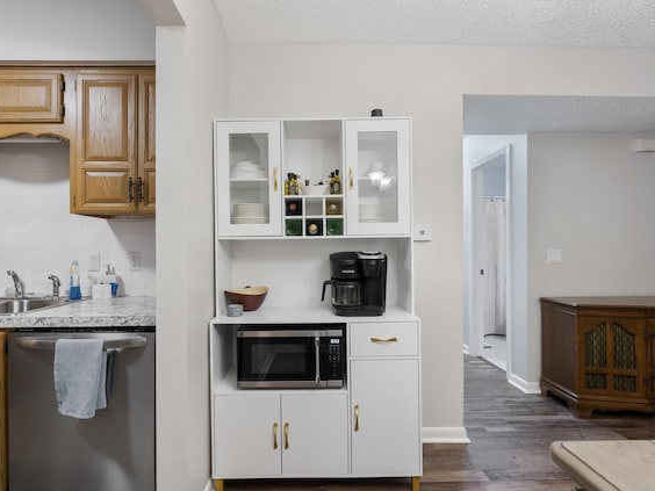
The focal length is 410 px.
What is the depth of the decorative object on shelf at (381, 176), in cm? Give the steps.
Opposite edges: (373, 164), (394, 185)
True span ≈ 17.2 cm
Span in the image = √((394 - 373)² + (185 - 164)²) = 30 px
Depth = focal length · true span / span in the image = 410 · 17.2 / 30 = 235.1 cm
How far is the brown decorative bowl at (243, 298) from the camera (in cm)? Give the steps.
Opposite edges: (224, 293), (268, 292)
True span ≈ 25.6 cm
Span in the image = √((268 - 224)² + (293 - 292)²) = 44 px
Depth = focal length · true span / span in the image = 410 · 25.6 / 44 = 238.5 cm
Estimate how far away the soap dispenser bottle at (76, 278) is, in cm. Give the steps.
Opposite edges: (75, 260), (75, 300)
True span ≈ 24.0 cm
Span in the image = 300 - 260 = 40 px
Depth = focal length · true span / span in the image = 410 · 24.0 / 40 = 246.0 cm
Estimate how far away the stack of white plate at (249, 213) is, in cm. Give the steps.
Opposite edges: (231, 213), (268, 213)
True span ≈ 21.1 cm
Span in the image = 268 - 231 = 37 px
Depth = focal length · true span / span in the image = 410 · 21.1 / 37 = 233.8 cm
